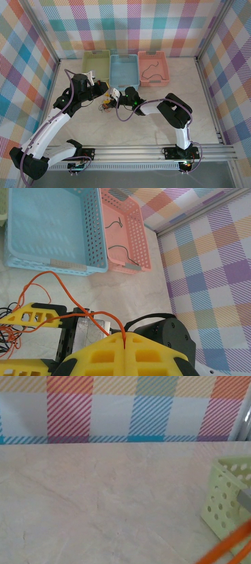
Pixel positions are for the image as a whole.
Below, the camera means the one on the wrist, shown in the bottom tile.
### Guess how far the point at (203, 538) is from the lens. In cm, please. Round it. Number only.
32

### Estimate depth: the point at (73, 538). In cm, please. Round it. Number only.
29

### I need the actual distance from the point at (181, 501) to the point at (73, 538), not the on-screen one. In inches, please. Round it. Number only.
7

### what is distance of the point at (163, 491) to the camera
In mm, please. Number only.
400

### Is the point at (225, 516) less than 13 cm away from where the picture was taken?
no

